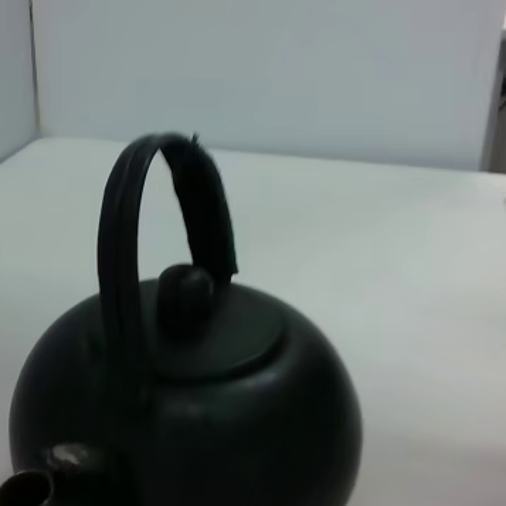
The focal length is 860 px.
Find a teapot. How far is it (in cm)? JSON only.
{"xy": [207, 435], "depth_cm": 28.4}
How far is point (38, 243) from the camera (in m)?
0.61
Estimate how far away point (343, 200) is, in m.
0.67
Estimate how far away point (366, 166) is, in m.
0.74
